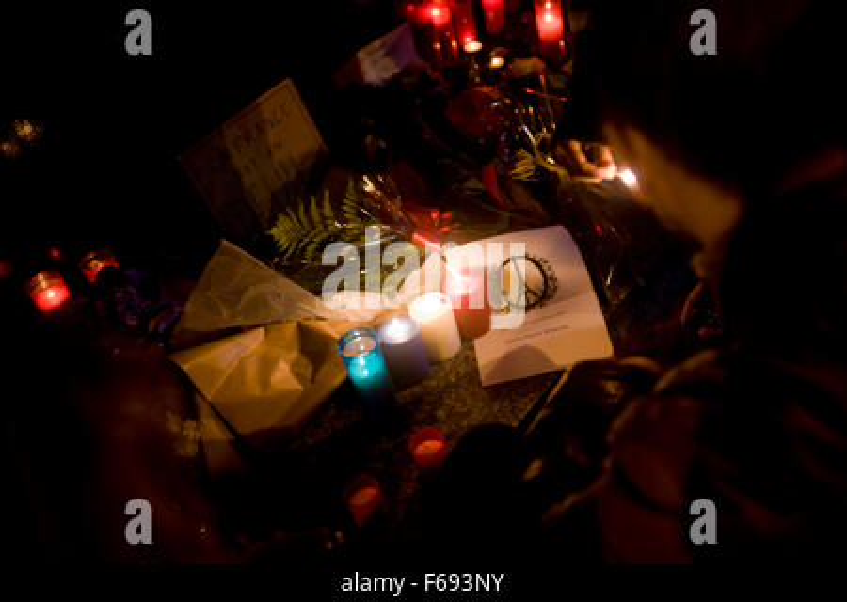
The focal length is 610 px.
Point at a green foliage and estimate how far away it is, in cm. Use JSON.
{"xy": [317, 226], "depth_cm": 84.9}
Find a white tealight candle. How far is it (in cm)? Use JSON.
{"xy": [437, 326], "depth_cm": 74.7}
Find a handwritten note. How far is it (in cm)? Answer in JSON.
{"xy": [256, 160], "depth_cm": 98.5}
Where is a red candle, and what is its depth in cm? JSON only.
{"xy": [469, 301], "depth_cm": 76.5}
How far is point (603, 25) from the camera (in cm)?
53.6
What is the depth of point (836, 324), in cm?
41.5
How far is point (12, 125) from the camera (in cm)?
86.6
